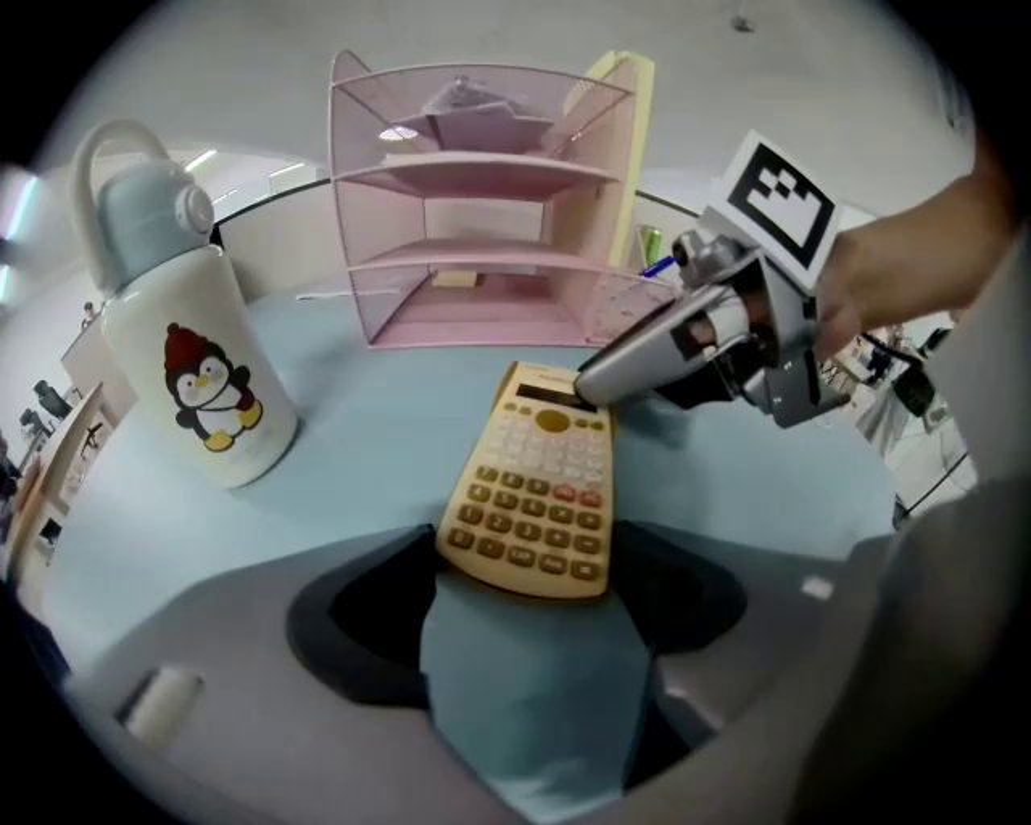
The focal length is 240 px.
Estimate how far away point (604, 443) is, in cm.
13.1
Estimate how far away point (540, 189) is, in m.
0.263
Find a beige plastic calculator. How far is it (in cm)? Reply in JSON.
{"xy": [527, 516], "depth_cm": 9.8}
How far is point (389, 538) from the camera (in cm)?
6.4
